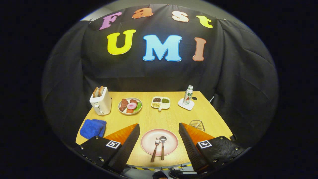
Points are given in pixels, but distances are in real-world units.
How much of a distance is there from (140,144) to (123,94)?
1.999 ft

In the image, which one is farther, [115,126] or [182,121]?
[182,121]

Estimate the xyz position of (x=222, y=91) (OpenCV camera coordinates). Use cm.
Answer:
(76.2, -2.9, 80.5)

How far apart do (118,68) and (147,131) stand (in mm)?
687

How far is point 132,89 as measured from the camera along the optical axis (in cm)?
83.9

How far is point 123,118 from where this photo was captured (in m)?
0.507

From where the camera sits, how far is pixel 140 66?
718mm

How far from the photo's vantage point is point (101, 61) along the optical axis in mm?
616

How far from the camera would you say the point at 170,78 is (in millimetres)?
819

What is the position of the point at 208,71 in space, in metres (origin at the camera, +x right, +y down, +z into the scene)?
(0.552, -0.280, 0.811)

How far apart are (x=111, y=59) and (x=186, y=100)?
839 millimetres

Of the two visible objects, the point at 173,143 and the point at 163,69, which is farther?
the point at 163,69

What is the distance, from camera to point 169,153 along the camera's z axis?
29.0 cm

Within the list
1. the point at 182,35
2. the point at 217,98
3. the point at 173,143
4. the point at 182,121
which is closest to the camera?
the point at 173,143

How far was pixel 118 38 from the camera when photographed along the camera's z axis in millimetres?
523

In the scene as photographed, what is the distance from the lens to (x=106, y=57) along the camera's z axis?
605mm

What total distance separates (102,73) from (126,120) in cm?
63.1

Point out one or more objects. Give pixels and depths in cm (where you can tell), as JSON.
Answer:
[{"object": "wire holder", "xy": [197, 125]}, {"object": "counter", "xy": [171, 116], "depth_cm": 56.5}, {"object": "plate", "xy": [171, 144], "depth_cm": 35.0}]
